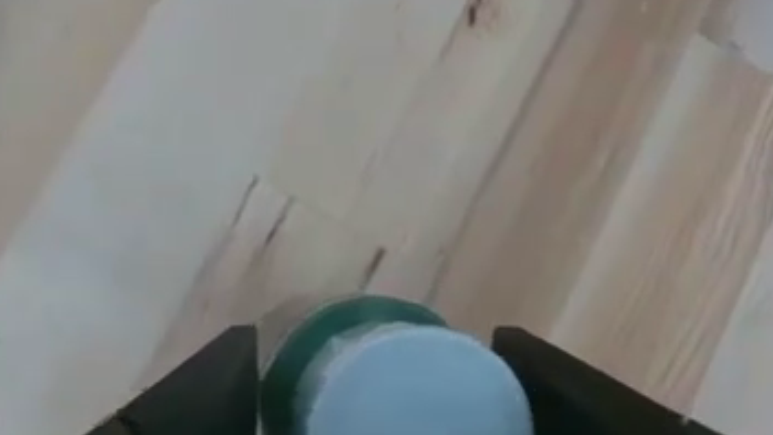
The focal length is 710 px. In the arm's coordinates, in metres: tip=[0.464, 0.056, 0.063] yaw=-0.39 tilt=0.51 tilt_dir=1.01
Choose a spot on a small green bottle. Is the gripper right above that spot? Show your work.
Small green bottle: pixel (394, 427)
Where the gripper would land: (393, 356)
Gap right in the image ≈ -0.006 m
Gap up in the image ≈ -0.007 m
Image right, in the arm's axes = (cos(yaw), sin(yaw)) = (cos(-0.39), sin(-0.39)) = (0.925, -0.380)
Image up, in the arm's axes = (-sin(yaw), cos(yaw)) = (0.380, 0.925)
Move = gap right × image right + gap up × image up = -0.006 × (0.925, -0.380) + (-0.007) × (0.380, 0.925) = (-0.008, -0.004) m
Goal = tip + move = (0.464, 0.056) + (-0.008, -0.004) = (0.456, 0.052) m
Length of the move = √((-0.008)² + (-0.004)²) = 0.009 m
Lined up (within 0.02 m)? 0.009 < 0.02, so yes
